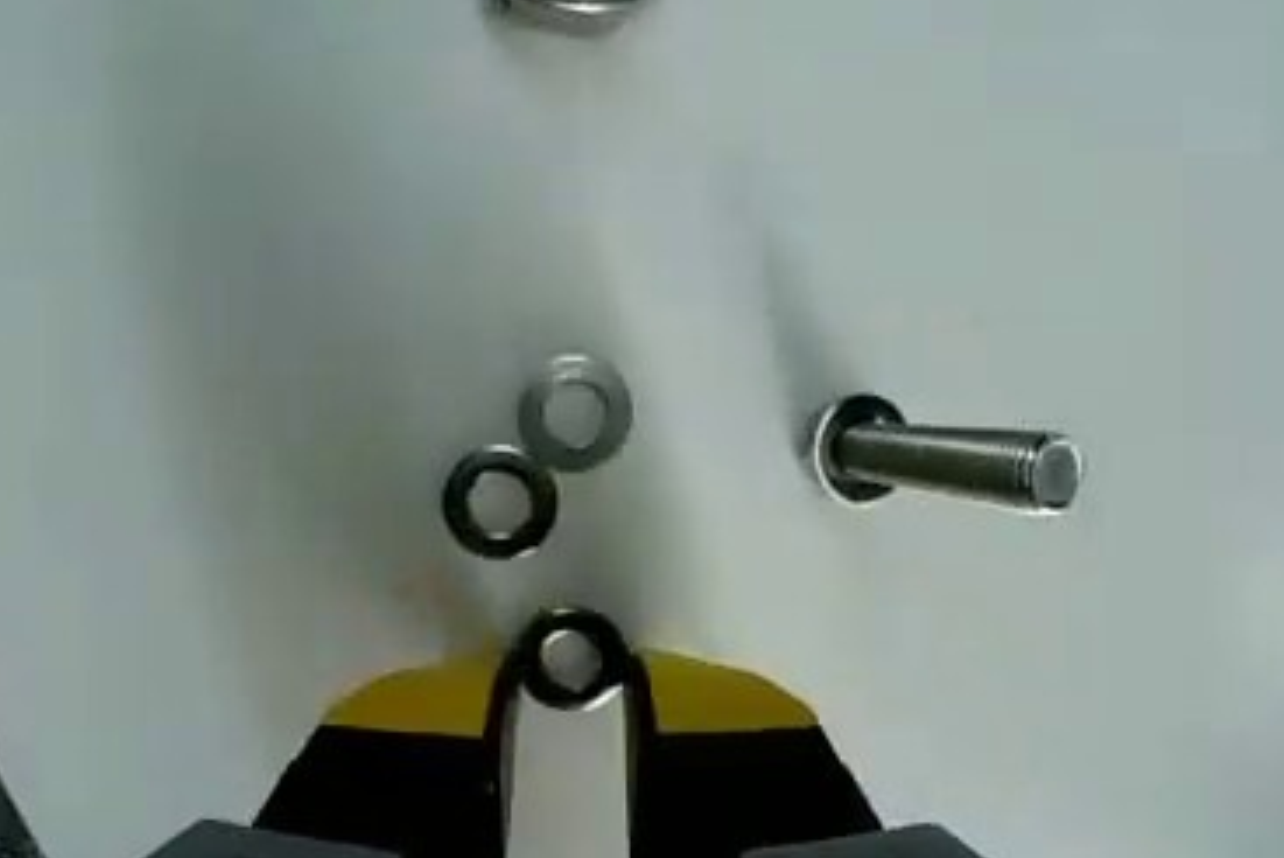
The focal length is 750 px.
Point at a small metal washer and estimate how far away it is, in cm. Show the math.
Location: (596, 376)
Edge pixels: (535, 455), (616, 373)
Span in the image = sqrt((616 - 535)^2 + (455 - 373)^2) = 115 px
Real span: about 2.0 cm
Depth = focal length * real span / span in the image = 750 * 2.0 / 115 = 13.0 cm
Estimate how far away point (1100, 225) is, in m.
0.13
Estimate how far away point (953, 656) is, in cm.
12.3
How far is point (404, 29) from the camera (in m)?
0.13
